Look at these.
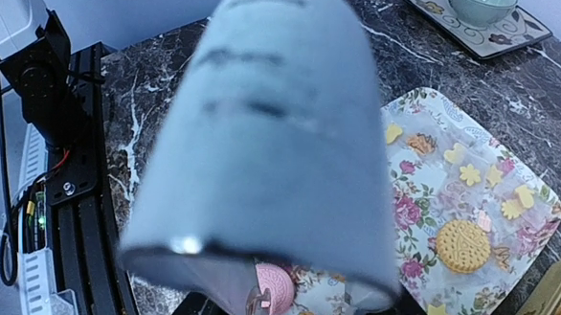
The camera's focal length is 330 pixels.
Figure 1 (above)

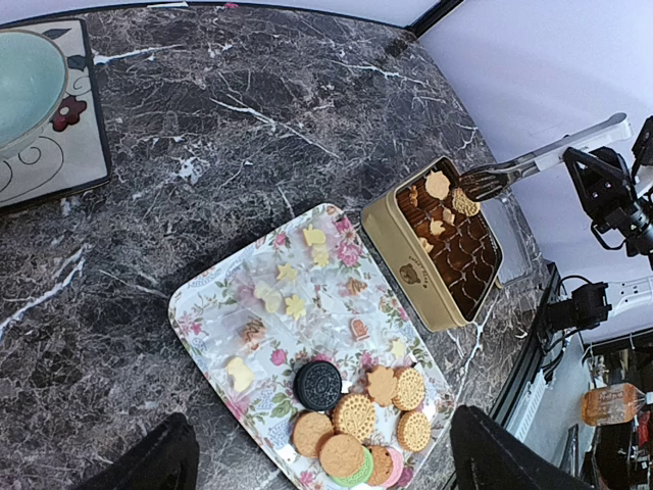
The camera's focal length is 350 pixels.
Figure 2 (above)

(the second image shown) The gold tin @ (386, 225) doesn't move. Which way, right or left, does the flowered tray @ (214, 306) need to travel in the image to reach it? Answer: Right.
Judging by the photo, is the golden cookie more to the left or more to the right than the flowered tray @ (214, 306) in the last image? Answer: Right.
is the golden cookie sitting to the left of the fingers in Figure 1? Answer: No.
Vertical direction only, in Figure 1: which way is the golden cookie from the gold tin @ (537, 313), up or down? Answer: Up.
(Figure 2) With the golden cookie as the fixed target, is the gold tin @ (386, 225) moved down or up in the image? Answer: Down.
